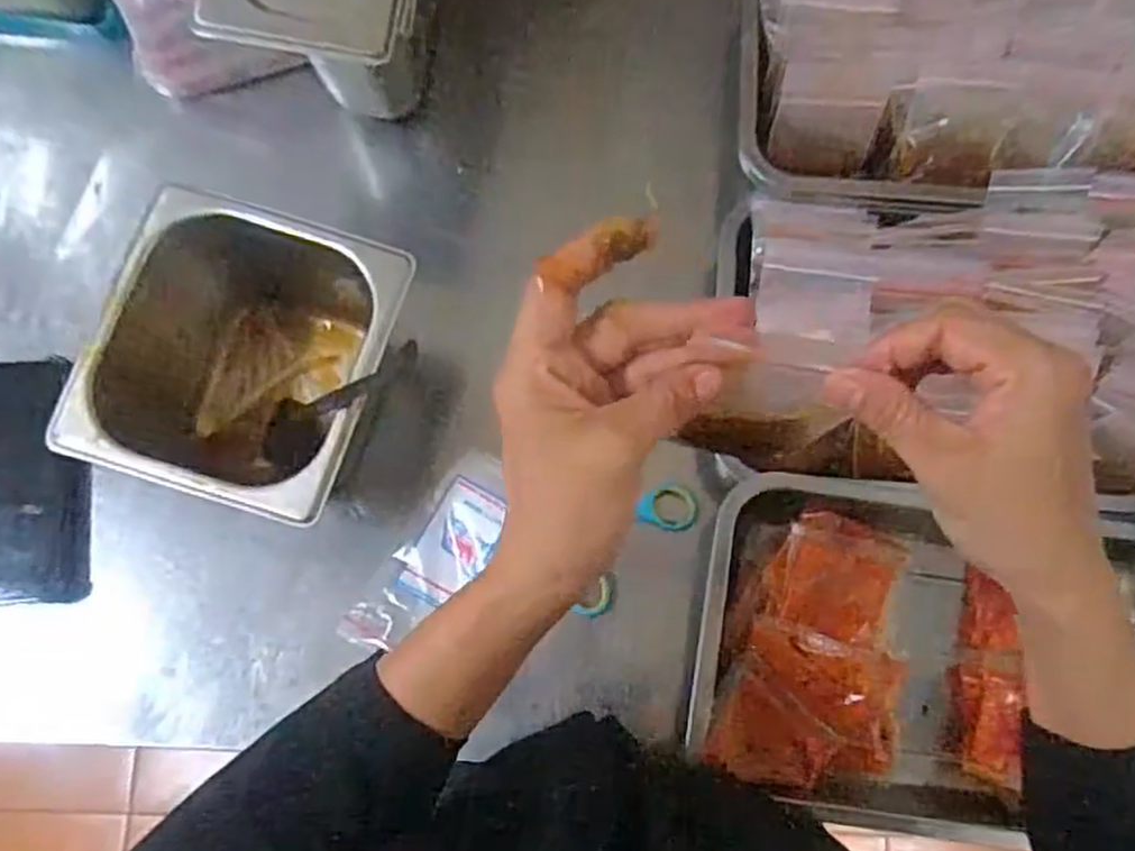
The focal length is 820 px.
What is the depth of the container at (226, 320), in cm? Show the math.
Opposite edges: (275, 213), (177, 492)
Physical size ≈ 18.7 cm
Size in the image = √((275 − 177)² + (492 − 213)²) = 296 px
Depth = focal length × physical size ÷ size in the image = 820 × 18.7 ÷ 296 = 51.8 cm
